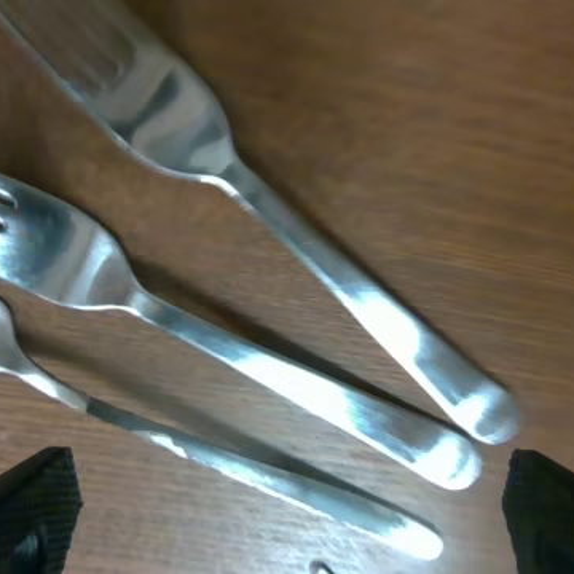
Q1. Break down the path from the hand to the thin metal utensil at (40,246) into its three gripper-frame parts. Answer in a sentence.
A1. To bring the fingertips to the thin metal utensil at (40,246), the gripper must move 6.8 centimetres left, 2.2 centimetres up and 6.1 centimetres forward.

